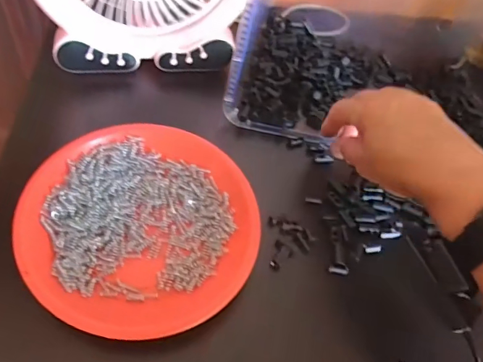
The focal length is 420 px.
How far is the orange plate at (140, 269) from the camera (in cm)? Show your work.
Opposite edges: (12, 232), (261, 232)
True span ≈ 21.4 cm
Span in pixels = 261 - 12 = 249 px
Depth = focal length · true span / span in pixels = 420 · 21.4 / 249 = 36.1 cm
